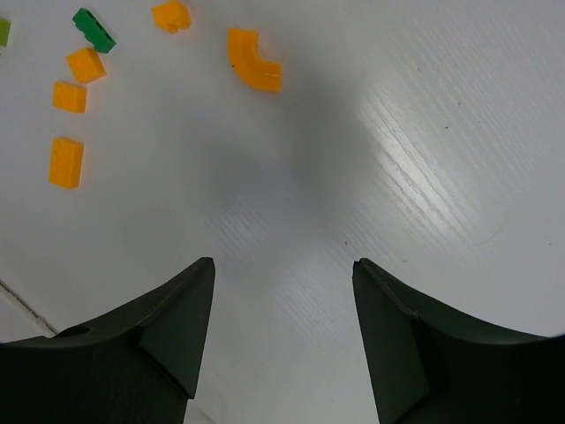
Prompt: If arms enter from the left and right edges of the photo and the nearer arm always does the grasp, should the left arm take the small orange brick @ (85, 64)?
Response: yes

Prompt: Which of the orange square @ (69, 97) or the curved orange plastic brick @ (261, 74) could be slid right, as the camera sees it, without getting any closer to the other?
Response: the curved orange plastic brick

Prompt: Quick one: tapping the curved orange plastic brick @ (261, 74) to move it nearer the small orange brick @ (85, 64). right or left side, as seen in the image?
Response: right

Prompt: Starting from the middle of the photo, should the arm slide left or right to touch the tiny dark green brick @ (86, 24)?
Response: left

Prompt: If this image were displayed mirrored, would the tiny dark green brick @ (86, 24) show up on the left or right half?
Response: right

